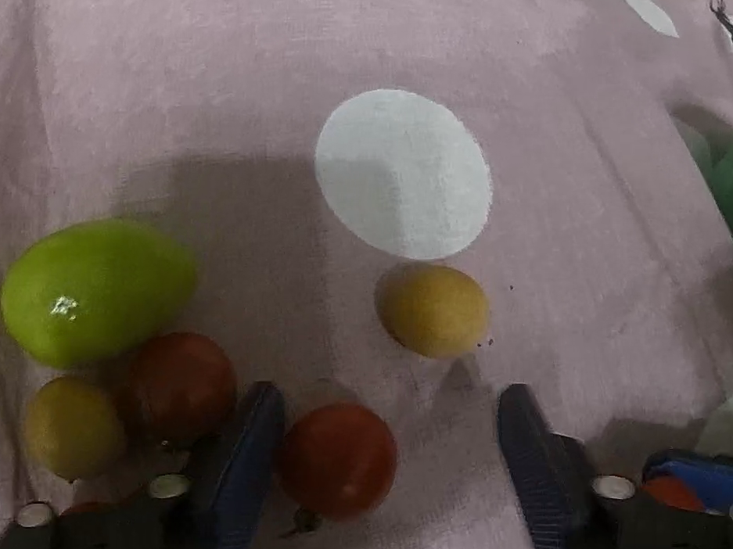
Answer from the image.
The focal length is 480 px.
Q: narrower than 5cm, the round yellow fruit at (432, 310)?
A: Yep
Q: Between the small yellow-green fruit at (72, 426) and the round yellow fruit at (432, 310), what's closest to the camera?
A: The nearer one is the small yellow-green fruit.
Q: How far off is the red tomato from whoever took this picture? Report lengths in cm.
A: I'd estimate 9.9cm.
Q: Determine the distance from the red tomato at (178, 388) to the green fruit at (95, 290). Report lengths in cm.
A: I'd say 2.9cm.
Q: Find the depth of the green fruit at (95, 290). Report lengths in cm.
A: I'd estimate 9.1cm.
